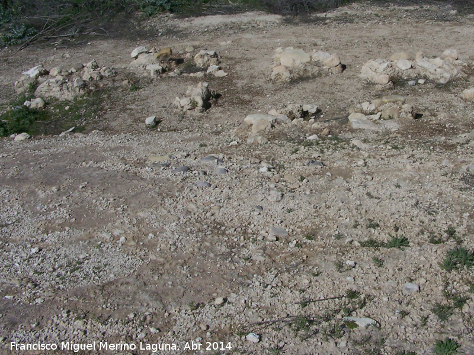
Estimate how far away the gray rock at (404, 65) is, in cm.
929.7
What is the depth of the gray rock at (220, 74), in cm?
1023.4
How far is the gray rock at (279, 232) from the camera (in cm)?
515.2
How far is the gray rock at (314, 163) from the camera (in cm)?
641.0
